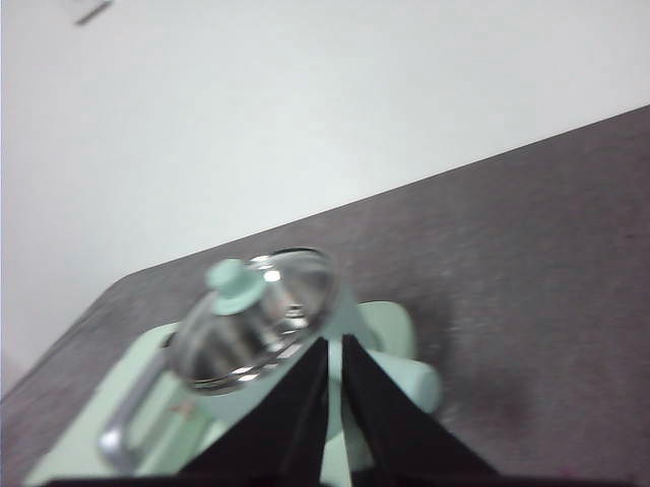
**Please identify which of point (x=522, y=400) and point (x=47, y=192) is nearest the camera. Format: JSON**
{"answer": "point (x=522, y=400)"}

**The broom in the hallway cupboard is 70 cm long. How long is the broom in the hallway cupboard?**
70 cm

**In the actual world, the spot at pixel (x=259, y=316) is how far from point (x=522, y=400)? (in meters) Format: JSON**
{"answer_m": 0.224}

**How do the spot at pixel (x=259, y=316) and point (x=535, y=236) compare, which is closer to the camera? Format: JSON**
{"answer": "spot at pixel (x=259, y=316)"}

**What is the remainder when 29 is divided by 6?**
5

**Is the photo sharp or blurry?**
Somewhat blurry

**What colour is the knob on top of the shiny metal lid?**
Pale mint green

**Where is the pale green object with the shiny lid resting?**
It is on the dark grey surface.

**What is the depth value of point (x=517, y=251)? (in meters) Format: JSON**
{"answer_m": 0.511}

